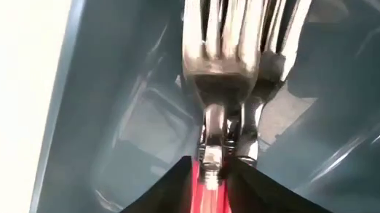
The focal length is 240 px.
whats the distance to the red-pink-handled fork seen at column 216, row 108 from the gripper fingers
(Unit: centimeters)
3 cm

